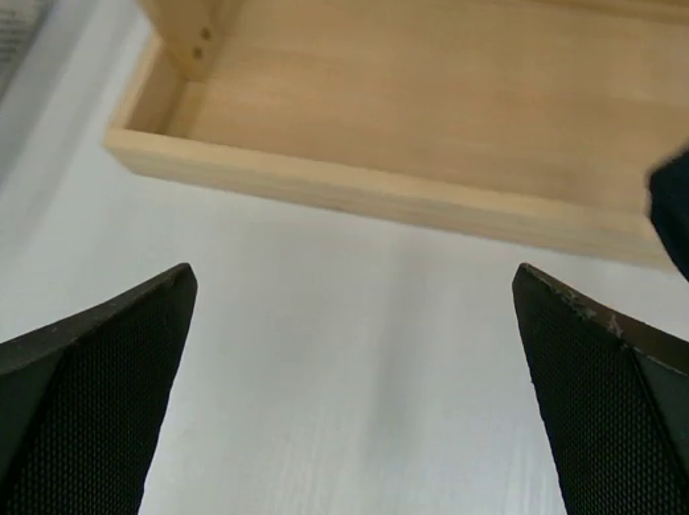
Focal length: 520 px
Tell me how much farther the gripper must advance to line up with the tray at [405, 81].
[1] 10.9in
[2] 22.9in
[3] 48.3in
[1]

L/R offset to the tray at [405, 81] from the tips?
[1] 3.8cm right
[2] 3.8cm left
[1]

